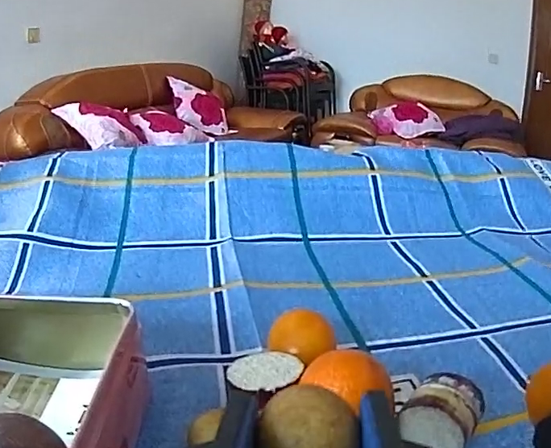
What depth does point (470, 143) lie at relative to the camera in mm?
3237

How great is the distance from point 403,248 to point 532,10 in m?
4.235

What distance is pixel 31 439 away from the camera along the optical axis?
0.138 m

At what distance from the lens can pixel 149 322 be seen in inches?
11.45

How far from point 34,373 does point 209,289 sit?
0.133m

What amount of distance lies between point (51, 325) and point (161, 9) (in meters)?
3.637

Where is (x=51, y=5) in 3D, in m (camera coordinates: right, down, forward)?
(-1.315, -1.307, 2.479)

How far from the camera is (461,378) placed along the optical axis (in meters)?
0.196

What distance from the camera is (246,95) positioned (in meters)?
4.221

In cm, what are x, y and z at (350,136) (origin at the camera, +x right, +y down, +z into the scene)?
(51.6, -62.1, 341.5)

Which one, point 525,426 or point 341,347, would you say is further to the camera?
point 341,347

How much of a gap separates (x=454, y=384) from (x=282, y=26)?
14.401ft

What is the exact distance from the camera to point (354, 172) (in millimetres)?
476

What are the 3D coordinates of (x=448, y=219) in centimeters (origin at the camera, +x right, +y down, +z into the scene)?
(16.9, -0.7, 46.4)

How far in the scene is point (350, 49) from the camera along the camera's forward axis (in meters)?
4.225

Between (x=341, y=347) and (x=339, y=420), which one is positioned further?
(x=341, y=347)

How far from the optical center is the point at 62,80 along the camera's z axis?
249.5cm

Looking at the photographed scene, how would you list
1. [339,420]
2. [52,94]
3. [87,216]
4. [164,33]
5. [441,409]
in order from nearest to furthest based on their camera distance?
[339,420] < [441,409] < [87,216] < [52,94] < [164,33]

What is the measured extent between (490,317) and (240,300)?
0.548 ft

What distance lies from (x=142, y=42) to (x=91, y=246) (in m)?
3.267

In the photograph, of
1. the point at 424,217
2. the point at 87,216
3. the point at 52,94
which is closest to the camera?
the point at 87,216

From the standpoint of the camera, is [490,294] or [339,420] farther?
[490,294]

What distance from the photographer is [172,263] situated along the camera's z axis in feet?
1.219
